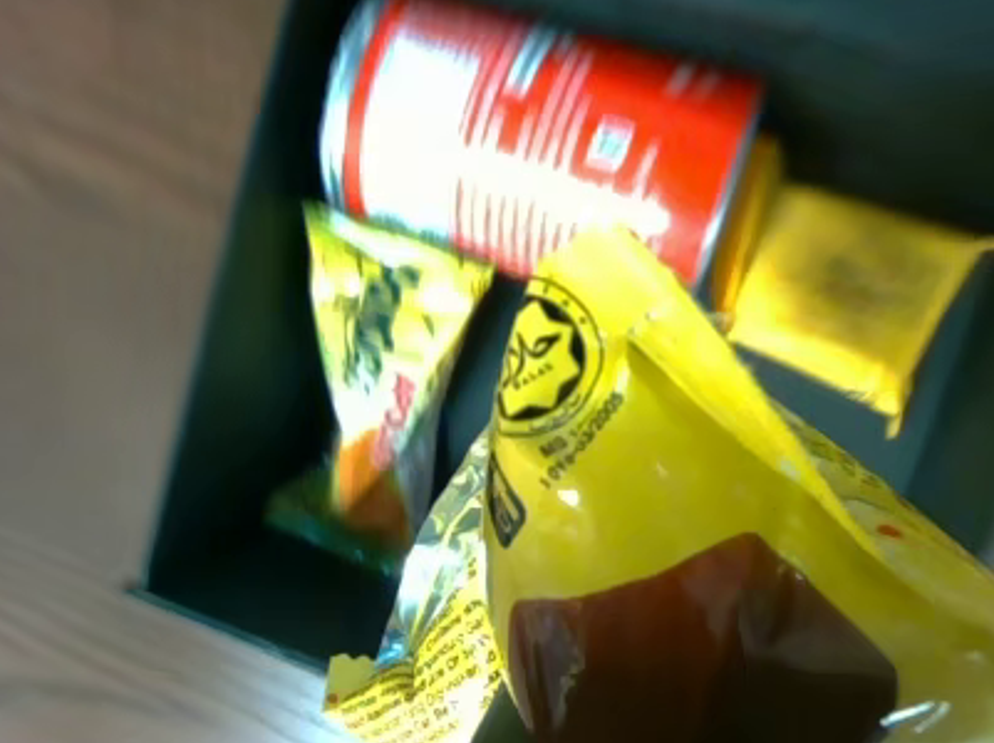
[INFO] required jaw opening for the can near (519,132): 6.1 cm.
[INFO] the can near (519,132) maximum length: 10.1 cm.
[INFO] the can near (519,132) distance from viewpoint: 18.9 cm.
